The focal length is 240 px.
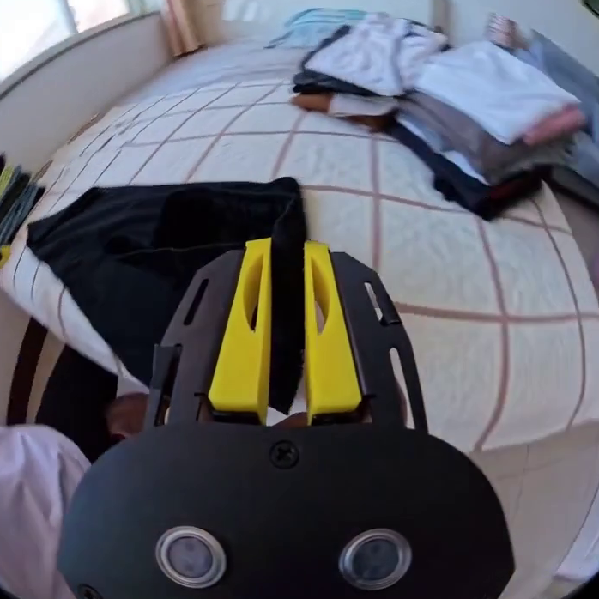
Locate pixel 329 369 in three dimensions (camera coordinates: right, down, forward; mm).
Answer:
(9, 21, 71)

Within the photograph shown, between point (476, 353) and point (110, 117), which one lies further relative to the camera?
point (110, 117)

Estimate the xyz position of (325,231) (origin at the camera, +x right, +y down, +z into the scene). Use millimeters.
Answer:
(36, -94, 322)

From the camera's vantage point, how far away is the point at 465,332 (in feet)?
0.802

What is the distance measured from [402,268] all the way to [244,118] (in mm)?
533

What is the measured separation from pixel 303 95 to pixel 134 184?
0.455 metres

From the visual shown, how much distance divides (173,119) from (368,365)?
83.5cm

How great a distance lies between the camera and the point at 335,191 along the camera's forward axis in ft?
1.161

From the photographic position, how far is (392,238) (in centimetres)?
31.0

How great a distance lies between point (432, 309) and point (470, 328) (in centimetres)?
5.4

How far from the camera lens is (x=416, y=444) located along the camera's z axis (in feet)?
0.162

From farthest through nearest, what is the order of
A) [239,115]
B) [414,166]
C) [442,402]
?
[239,115], [414,166], [442,402]

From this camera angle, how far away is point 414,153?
38.2 cm

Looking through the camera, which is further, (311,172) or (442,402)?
(311,172)

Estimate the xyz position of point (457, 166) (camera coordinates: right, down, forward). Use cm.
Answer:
(25.4, -20.4, 29.5)

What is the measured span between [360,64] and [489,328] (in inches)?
19.01

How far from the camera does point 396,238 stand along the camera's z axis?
30.9 centimetres

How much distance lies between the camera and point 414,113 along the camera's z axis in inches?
11.95

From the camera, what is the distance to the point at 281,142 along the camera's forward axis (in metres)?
0.426

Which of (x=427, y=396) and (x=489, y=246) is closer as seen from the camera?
(x=427, y=396)

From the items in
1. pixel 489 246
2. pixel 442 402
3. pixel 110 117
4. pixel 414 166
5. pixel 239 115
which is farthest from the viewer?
pixel 110 117

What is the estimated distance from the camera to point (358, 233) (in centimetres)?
31.7

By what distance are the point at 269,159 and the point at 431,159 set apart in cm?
30.0
